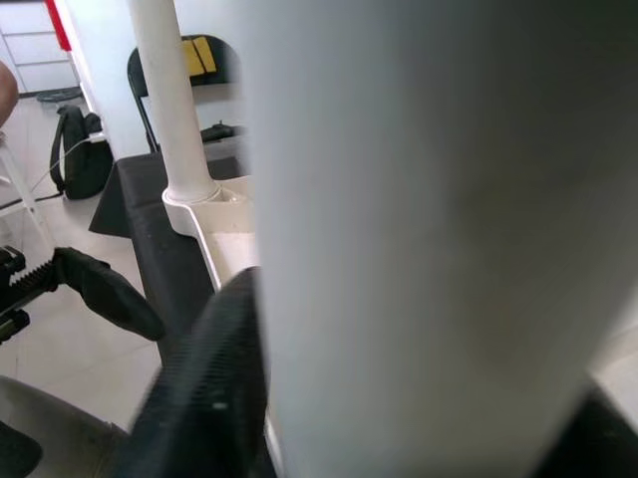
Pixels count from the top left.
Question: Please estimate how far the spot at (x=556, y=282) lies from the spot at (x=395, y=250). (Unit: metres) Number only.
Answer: 0.025

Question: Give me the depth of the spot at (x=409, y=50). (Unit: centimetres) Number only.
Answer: 5.4

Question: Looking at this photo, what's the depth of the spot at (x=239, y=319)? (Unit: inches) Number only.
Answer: 2.9

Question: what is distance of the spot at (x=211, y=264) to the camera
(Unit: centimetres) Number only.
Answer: 31.2

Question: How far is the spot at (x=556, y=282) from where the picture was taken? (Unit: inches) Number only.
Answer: 2.4

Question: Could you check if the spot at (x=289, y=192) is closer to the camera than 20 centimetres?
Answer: yes

